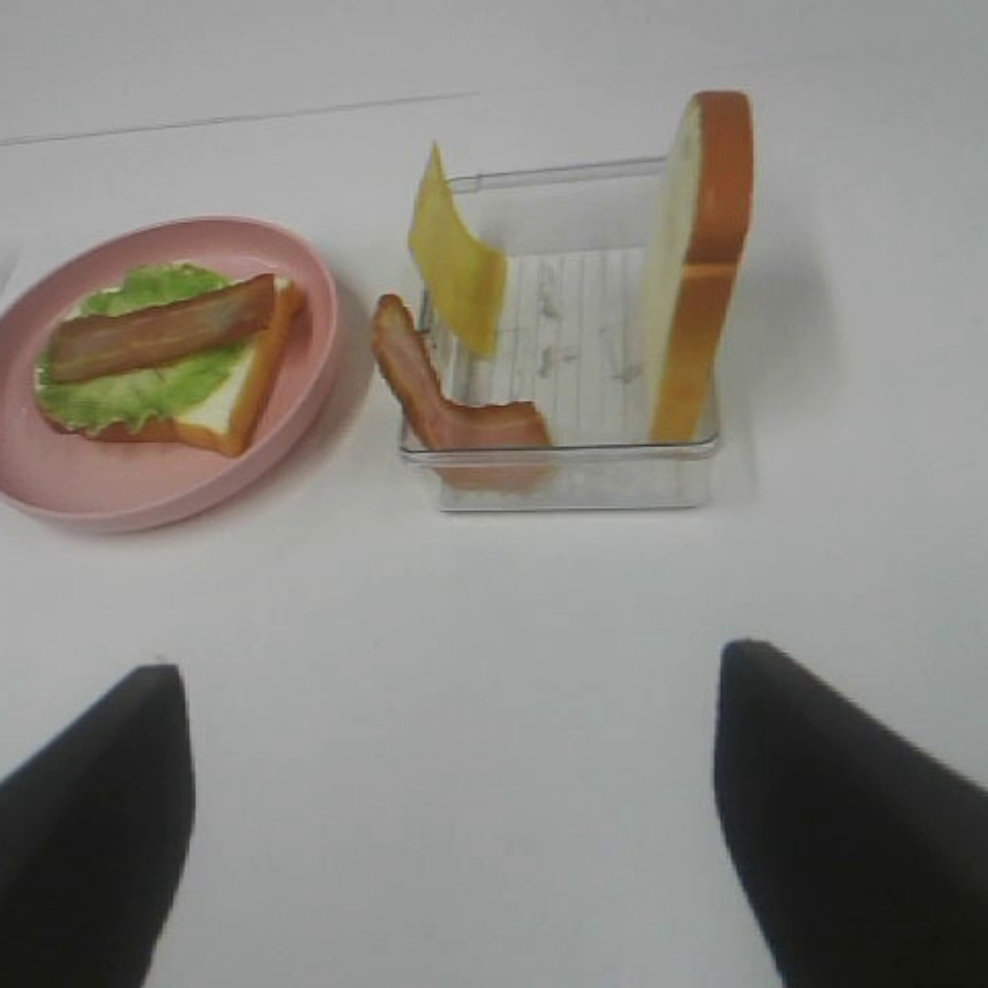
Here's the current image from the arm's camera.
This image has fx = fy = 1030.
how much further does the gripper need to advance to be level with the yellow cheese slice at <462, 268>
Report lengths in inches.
Still 16.5 inches.
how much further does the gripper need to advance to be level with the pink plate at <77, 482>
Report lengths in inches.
Still 14.8 inches.
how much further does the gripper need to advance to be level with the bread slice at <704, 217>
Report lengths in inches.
Still 10.8 inches.
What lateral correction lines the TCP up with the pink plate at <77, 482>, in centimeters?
About 17.1 centimeters to the left.
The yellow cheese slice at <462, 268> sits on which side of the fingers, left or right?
Hmm, right.
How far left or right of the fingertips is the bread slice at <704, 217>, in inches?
Looks like 4.0 inches to the right.
